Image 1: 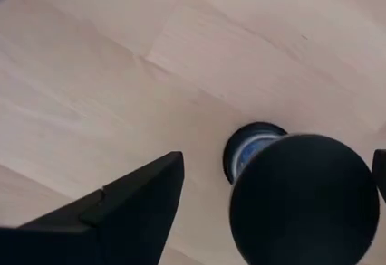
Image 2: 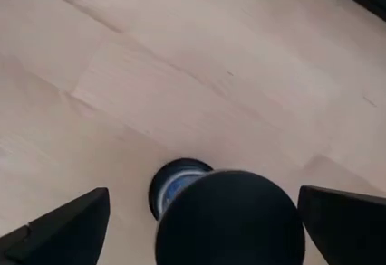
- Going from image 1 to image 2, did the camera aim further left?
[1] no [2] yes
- 1
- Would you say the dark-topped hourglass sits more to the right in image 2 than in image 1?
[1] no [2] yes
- 1
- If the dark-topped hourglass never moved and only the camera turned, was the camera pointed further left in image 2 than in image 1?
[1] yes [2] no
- 2
